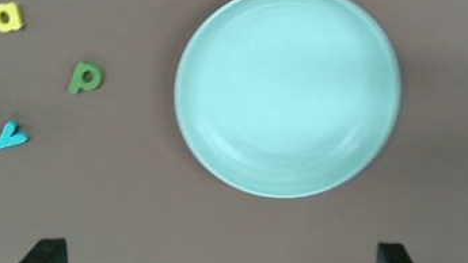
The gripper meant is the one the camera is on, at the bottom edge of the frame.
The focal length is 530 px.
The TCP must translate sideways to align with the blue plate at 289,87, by 4.0 centimeters to the right.
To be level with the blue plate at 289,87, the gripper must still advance 32.5 centimeters.
